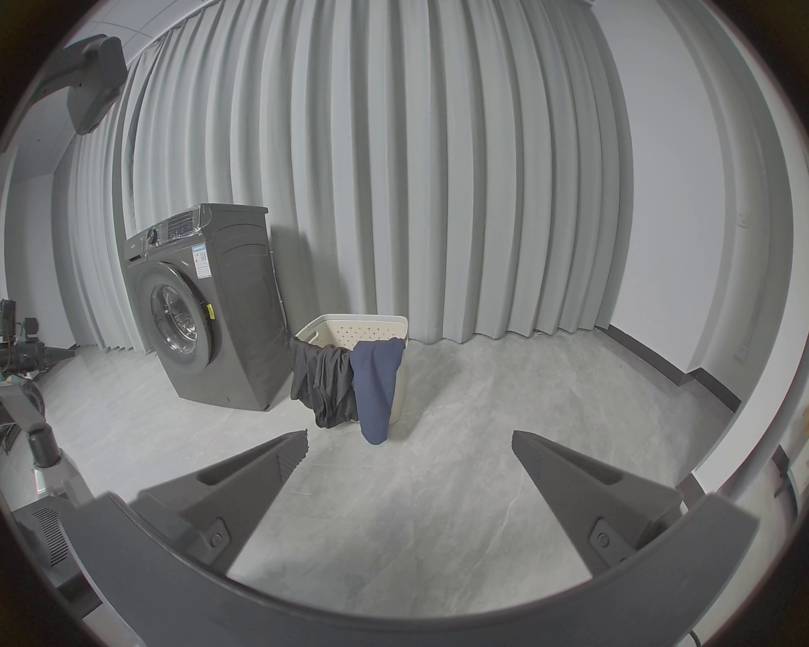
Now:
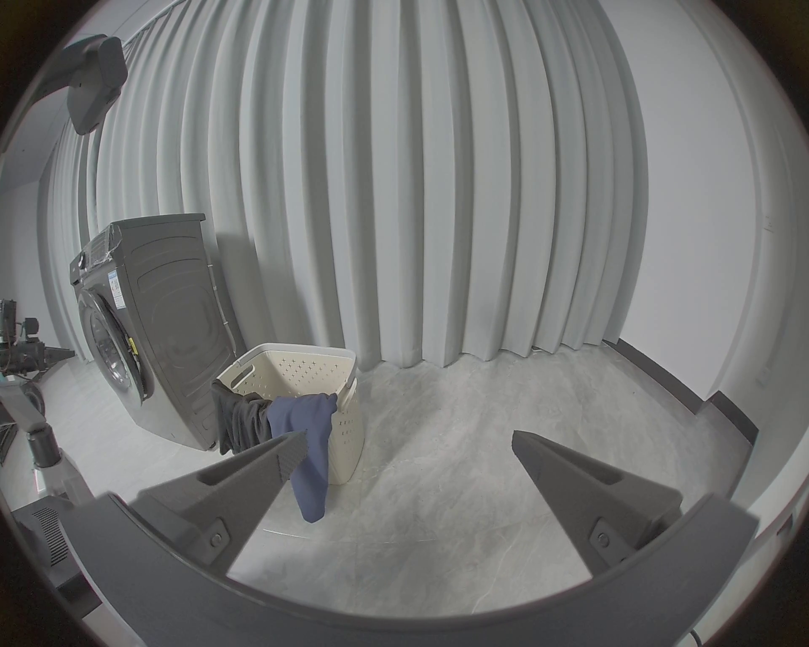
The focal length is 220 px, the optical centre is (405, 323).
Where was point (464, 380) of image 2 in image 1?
[478, 352]
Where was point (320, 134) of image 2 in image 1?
[366, 149]
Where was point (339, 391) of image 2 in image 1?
[403, 337]
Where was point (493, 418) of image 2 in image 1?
[504, 378]
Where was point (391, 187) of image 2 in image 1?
[424, 196]
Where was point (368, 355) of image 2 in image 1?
hidden
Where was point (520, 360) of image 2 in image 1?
[524, 340]
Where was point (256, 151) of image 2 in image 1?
[311, 159]
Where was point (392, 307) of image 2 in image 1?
[421, 292]
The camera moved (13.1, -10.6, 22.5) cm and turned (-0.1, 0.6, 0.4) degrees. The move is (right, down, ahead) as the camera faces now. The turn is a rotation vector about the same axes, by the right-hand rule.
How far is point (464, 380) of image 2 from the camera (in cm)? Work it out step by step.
In image 1: (478, 352)
Lens distortion: small
With the camera's turn undone = (478, 352) rotated by (0.1, -0.6, -0.4) degrees = (476, 351)
Disparity in y = 351 − 380 = -29 px
Pixels from centre = 351 − 323 = 28 px
Depth = (focal length × move down − pixels from centre × move ahead) / disparity = (220 × (-10.6) − 28 × 22.5) / (-29) = (-2332 − 630) / (-29) = -2962 / (-29) = 102.1 cm
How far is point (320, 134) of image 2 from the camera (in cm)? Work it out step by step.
In image 1: (366, 149)
Lens distortion: too large to triangulate
Estimated depth ≈ 67.1 cm
